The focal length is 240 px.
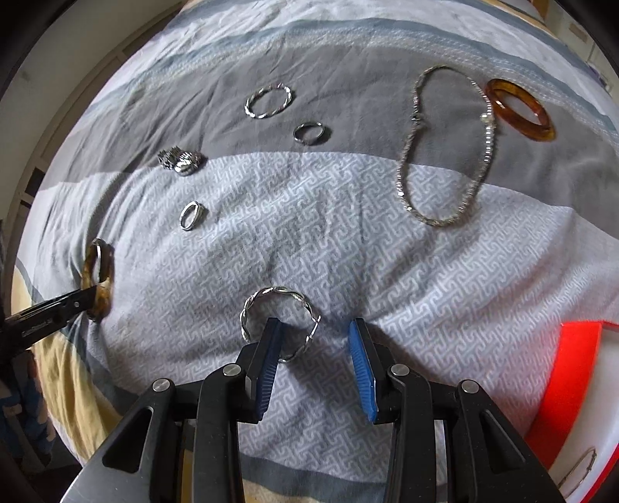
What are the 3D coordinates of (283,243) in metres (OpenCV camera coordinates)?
(-0.016, -0.010, 0.121)

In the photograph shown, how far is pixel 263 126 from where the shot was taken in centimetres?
14.6

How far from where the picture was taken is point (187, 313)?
0.12 m

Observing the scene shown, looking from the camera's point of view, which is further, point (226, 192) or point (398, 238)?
point (226, 192)

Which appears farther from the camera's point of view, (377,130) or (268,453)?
(377,130)

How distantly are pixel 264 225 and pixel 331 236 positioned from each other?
3.6cm

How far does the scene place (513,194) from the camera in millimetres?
106

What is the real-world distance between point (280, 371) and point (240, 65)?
0.28m

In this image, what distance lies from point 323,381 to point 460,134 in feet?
0.56

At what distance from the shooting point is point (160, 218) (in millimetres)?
143

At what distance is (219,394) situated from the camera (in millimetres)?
63

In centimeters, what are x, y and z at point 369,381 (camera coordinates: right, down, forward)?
(1.9, 4.0, 7.3)

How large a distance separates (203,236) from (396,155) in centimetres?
12.3

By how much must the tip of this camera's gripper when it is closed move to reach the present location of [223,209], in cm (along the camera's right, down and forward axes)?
(-5.6, -6.9, 0.4)

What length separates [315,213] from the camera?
122 millimetres

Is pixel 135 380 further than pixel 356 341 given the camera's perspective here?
Yes

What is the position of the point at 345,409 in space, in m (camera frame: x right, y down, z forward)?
(0.014, 0.069, 0.097)

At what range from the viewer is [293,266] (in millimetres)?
117

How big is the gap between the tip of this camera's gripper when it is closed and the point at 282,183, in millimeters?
84

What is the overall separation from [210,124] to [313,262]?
151 millimetres

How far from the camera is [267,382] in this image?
0.260 ft

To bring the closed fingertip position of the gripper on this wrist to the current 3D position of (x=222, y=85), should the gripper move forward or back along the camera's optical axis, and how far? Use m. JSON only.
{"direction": "forward", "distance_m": 0.044}

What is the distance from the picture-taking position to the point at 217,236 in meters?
0.13

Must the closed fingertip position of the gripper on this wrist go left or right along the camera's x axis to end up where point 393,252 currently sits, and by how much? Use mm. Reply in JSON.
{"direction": "right", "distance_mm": 37}

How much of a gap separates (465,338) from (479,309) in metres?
0.02
